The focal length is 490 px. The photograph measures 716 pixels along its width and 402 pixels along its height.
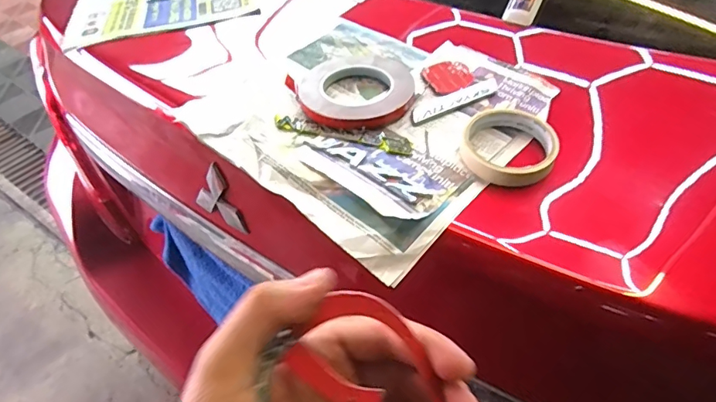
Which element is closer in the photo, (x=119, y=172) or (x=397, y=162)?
(x=397, y=162)

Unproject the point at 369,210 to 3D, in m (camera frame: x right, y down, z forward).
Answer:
(0.010, 0.009, 0.438)

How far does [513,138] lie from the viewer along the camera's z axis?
499mm

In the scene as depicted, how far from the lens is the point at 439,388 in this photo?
0.232m

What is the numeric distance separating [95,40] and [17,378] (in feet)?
4.879

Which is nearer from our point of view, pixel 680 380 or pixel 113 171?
pixel 680 380

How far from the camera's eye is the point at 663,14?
0.595 meters

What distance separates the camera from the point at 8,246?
200.0 centimetres

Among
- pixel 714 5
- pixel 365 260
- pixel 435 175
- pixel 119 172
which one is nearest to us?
pixel 365 260

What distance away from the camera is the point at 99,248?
1.033 m

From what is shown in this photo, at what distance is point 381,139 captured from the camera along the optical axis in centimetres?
49.4

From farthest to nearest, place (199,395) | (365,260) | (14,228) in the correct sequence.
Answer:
(14,228) > (365,260) > (199,395)

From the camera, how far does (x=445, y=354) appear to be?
229 mm

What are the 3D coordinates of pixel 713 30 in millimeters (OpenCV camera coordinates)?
(417, -200, 580)

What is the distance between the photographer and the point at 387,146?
487 millimetres

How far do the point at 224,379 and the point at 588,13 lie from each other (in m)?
0.630

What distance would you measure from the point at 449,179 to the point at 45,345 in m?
1.779

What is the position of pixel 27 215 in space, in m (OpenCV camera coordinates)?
(-1.455, 0.063, 2.174)

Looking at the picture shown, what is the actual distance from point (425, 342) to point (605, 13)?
22.27 inches

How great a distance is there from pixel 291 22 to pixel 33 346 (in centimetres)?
159.5

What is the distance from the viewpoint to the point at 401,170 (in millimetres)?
471

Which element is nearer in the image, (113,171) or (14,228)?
(113,171)

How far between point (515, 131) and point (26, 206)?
244.4 centimetres
